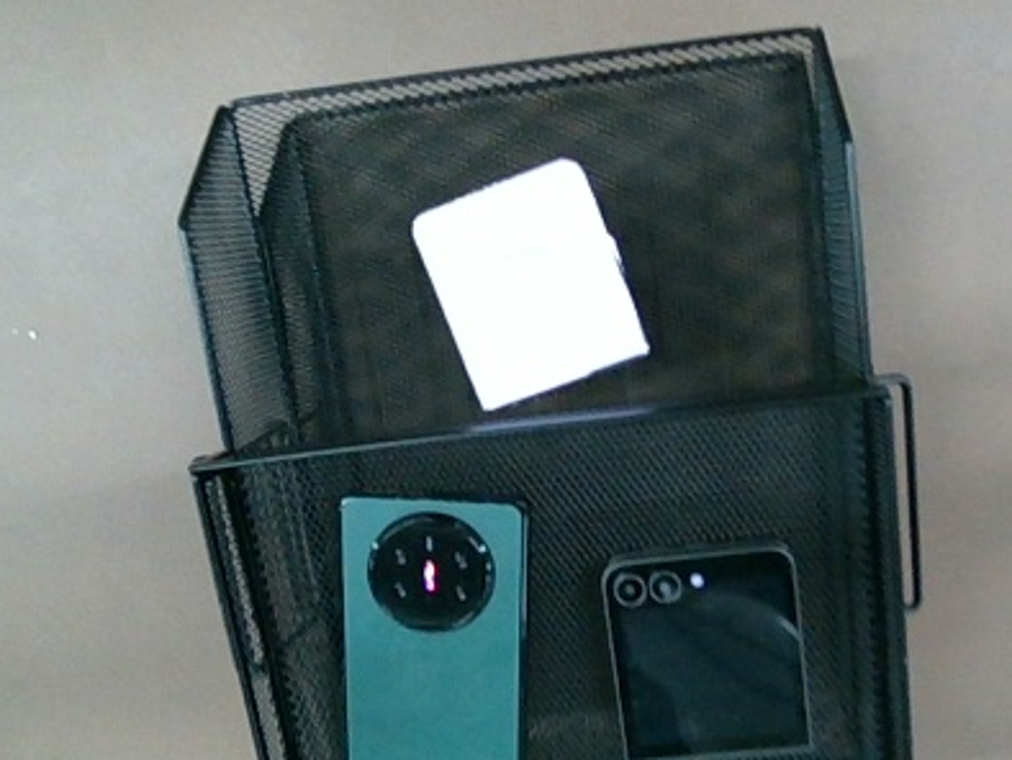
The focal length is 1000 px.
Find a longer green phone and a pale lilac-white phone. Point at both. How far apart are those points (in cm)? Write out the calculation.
Longer green phone: at (432, 684), depth: about 38.4 cm
Pale lilac-white phone: at (532, 283), depth: about 39.9 cm
Offset in the image plane: about 16.2 cm
Depth offset = 39.9 - 38.4 = 1.5 cm
Total distance = sqrt(offset in the image plane^2 + depth offset^2) = sqrt(16.2^2 + 1.5^2) = 16.3 cm
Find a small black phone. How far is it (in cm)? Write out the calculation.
Position in the image: (705, 653)
Edges: (615, 664), (801, 644)
Size in pixels = sqrt((801 - 615)^2 + (664 - 644)^2) = 187 px
Real size: about 7.1 cm
Distance = focal length * real size / size in pixels = 1000 * 7.1 / 187 = 38.0 cm
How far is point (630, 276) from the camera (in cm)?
48.0
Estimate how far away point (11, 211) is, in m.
0.485
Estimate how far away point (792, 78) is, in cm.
45.6
